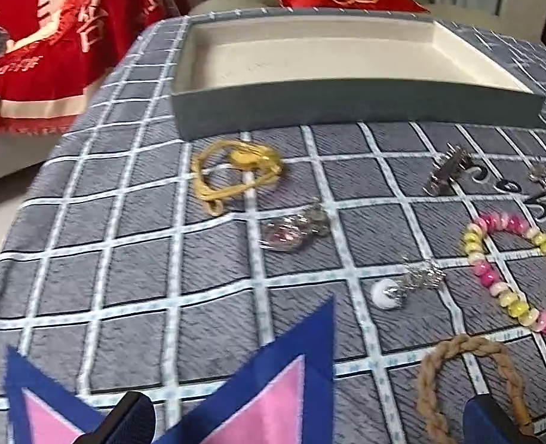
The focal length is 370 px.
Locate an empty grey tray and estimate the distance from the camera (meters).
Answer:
(357, 105), 0.235 meters

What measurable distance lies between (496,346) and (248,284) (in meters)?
0.107

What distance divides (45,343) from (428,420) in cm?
16.4

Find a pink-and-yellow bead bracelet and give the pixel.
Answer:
(521, 263)

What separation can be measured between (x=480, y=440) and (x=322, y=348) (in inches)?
2.66

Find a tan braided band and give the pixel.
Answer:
(468, 401)

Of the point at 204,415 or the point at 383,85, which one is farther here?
the point at 383,85

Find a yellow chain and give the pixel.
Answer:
(238, 171)

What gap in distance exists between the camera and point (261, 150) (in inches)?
8.30

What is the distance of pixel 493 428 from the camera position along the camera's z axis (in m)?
0.072

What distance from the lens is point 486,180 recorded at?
202mm

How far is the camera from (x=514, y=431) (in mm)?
68

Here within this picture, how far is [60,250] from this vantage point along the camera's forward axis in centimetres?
17.9

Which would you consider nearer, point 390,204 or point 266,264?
point 266,264

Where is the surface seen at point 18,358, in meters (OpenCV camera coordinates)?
(-0.121, 0.056, 0.133)

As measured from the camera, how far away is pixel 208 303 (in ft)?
0.489

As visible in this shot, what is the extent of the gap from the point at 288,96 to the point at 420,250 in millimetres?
127

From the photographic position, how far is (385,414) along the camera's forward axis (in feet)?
0.363

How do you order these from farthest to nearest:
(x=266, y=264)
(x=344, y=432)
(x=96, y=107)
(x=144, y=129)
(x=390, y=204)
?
(x=96, y=107) → (x=144, y=129) → (x=390, y=204) → (x=266, y=264) → (x=344, y=432)

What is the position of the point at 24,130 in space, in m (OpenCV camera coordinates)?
(-0.724, -0.300, 0.880)

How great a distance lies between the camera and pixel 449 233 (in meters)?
0.171
